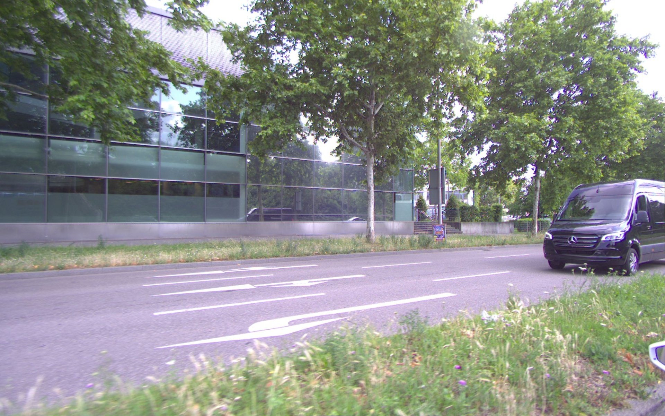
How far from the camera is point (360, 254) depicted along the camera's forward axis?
14430 mm

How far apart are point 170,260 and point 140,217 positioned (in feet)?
35.7

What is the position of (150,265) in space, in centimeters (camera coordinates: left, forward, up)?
(568, 1052, -161)

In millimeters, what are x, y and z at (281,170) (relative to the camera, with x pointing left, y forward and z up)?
(5350, 33761, 3794)

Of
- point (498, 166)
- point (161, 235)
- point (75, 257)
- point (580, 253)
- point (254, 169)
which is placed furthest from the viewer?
point (254, 169)

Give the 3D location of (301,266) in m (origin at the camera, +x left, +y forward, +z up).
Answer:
(1.07, 10.73, -1.68)

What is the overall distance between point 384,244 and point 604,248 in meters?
8.35

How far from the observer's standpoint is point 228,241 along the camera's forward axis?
16.3m

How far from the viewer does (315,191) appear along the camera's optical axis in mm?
57922

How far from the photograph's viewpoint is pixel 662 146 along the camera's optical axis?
29.4 m

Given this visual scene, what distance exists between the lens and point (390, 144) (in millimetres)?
17316

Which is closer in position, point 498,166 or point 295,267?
point 295,267

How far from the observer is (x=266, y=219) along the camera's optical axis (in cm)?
2391

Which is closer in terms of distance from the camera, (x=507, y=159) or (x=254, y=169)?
(x=507, y=159)

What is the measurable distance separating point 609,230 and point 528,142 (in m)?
11.4

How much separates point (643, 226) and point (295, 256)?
10.7m

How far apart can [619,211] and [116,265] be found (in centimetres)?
1610

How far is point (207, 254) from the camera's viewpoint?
1176 centimetres

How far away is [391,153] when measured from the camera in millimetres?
17572

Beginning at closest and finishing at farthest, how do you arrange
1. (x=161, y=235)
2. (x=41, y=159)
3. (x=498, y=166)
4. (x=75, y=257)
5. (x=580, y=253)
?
(x=580, y=253) → (x=75, y=257) → (x=161, y=235) → (x=41, y=159) → (x=498, y=166)

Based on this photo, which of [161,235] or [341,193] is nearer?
[161,235]

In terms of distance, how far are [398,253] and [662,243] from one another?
8.57 metres

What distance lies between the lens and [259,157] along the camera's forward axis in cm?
2904
